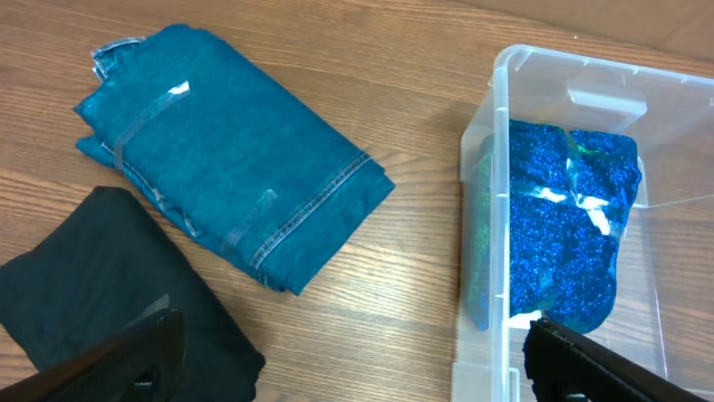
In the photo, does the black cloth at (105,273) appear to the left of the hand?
yes
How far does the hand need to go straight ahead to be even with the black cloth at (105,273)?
~19.2 cm
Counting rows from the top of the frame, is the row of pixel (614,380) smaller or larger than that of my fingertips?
larger
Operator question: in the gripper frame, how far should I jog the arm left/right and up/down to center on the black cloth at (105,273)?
22.9 cm left / 12.9 cm down
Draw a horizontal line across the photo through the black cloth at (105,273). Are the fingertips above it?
no
